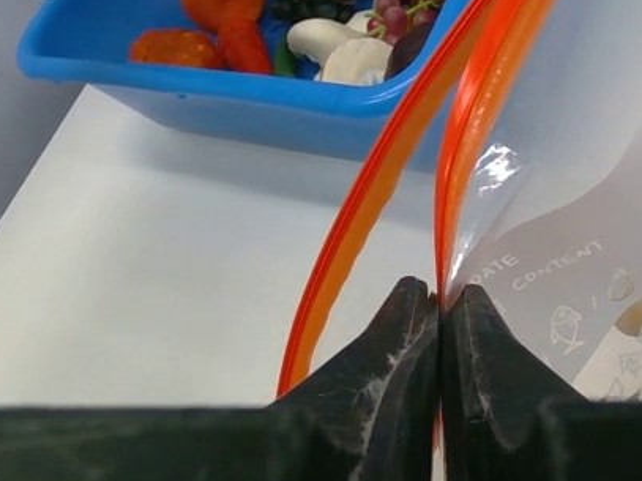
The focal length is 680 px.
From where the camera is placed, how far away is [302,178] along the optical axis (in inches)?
20.21

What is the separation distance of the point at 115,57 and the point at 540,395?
1.872ft

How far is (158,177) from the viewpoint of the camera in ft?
2.006

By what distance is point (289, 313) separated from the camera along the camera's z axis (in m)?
0.463

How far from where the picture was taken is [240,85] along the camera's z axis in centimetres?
38.3

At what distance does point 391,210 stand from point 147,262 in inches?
8.55

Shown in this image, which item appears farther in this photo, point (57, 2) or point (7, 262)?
point (7, 262)

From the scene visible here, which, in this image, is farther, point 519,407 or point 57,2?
point 57,2

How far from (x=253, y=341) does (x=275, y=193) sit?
0.115 m

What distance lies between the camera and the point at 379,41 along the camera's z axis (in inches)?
18.37

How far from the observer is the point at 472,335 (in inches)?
4.31

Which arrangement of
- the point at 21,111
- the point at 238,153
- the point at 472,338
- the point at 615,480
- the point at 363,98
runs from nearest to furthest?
1. the point at 615,480
2. the point at 472,338
3. the point at 363,98
4. the point at 238,153
5. the point at 21,111

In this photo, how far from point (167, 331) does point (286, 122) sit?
177 millimetres

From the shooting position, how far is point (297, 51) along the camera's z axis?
53.1 cm

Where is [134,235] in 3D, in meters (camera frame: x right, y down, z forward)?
(-0.147, -0.005, 0.591)

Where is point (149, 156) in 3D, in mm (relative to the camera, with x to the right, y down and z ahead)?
(-146, -74, 632)

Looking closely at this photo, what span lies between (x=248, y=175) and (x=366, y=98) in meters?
0.232

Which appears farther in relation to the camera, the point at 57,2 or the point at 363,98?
the point at 57,2

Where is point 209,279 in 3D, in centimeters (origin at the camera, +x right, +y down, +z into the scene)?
(-7.8, 2.8, 52.0)

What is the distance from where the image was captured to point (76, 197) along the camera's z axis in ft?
2.176

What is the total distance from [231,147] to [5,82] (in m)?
0.298

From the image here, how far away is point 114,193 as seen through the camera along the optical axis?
24.98 inches

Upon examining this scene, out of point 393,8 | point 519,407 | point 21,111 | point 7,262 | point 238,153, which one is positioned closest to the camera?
point 519,407
